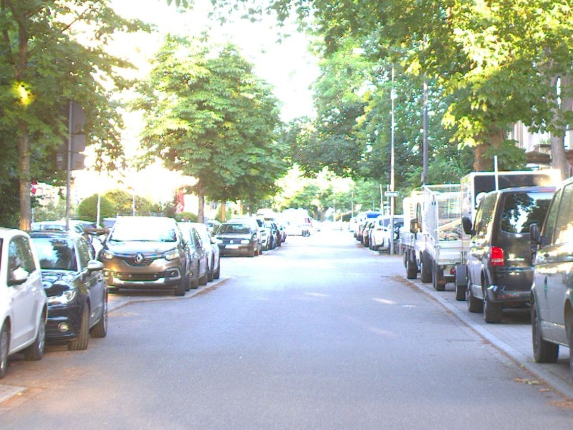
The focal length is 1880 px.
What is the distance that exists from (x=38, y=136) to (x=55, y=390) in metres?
18.7

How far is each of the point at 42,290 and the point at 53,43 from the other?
1467cm

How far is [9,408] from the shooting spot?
1549 centimetres

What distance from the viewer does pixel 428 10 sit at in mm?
39970

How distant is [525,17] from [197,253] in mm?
9366

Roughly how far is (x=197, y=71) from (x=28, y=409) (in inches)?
2533

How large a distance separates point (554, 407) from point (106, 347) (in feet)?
28.1

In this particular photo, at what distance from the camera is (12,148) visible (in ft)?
119

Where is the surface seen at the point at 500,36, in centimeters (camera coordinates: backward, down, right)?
(-4156, -394, 474)

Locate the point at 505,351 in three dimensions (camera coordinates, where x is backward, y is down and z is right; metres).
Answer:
(-21.63, 1.56, 2.53)

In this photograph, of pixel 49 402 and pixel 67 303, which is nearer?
pixel 49 402

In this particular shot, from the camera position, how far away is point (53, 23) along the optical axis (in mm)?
32273

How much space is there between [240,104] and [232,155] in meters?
2.17

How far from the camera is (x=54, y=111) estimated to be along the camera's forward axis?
36824mm

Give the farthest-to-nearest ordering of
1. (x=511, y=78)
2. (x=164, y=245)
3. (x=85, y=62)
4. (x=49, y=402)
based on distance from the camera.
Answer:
(x=511, y=78) > (x=164, y=245) > (x=85, y=62) > (x=49, y=402)

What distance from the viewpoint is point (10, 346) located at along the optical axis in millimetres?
18367

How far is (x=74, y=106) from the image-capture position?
35625 mm

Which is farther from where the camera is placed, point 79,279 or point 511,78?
point 511,78

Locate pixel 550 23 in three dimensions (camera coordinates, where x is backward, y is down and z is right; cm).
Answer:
(-4091, -415, 575)

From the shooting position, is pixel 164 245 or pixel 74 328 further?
pixel 164 245

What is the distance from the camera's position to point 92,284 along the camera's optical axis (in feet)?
73.6

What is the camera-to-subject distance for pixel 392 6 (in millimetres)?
39375

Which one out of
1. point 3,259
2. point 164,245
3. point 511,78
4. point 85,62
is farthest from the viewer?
point 511,78
